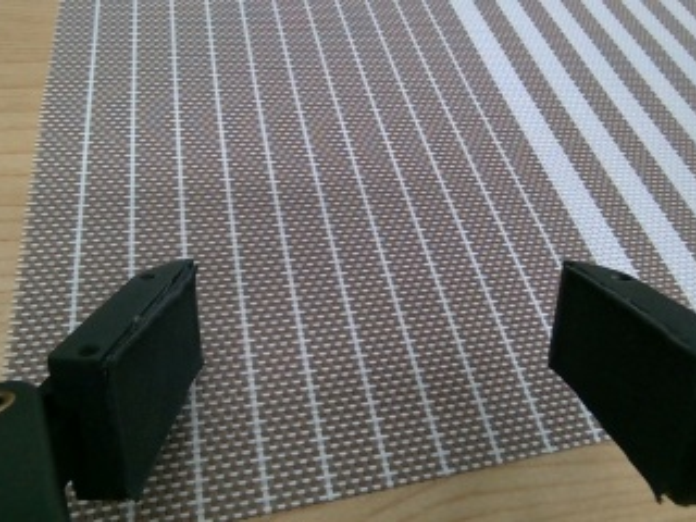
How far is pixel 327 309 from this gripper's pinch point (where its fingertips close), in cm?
1.3

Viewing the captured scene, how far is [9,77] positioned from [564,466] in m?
0.187

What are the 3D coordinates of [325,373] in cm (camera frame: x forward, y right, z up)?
(10.9, -0.5, -2.6)

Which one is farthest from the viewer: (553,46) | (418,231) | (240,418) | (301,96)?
(553,46)

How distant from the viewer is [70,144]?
132 millimetres

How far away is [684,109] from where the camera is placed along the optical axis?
0.612 ft

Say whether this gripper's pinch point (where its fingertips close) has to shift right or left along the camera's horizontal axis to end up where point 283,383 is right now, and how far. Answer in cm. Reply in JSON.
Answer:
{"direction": "left", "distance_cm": 2.1}

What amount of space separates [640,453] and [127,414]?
7.6cm

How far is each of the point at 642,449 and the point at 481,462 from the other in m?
0.039

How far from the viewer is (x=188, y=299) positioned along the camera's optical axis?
0.085m

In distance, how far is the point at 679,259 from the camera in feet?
0.475

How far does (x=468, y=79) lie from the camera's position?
0.175 metres

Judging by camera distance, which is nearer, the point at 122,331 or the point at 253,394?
the point at 122,331

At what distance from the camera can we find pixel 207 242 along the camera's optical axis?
12.2cm

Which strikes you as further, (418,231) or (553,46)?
(553,46)

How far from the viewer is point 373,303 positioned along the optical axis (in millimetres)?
121

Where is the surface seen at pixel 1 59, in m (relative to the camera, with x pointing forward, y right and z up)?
(0.145, -0.109, 0.063)

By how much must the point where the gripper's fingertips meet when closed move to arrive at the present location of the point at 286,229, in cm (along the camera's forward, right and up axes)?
(1.4, -2.3, 1.6)

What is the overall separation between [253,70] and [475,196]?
0.085 m

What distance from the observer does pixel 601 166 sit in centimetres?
16.1

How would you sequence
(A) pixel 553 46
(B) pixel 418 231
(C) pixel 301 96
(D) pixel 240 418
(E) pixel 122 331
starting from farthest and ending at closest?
(A) pixel 553 46 > (C) pixel 301 96 > (B) pixel 418 231 > (D) pixel 240 418 > (E) pixel 122 331

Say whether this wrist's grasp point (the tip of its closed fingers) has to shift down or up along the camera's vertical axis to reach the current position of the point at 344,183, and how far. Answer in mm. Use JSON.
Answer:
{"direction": "up", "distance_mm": 30}

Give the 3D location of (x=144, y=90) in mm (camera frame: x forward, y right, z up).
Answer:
(147, -64, 54)

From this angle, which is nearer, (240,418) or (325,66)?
(240,418)

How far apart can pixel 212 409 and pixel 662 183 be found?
16.0 cm

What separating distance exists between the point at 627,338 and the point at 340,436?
0.059 m

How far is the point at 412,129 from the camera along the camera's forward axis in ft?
0.513
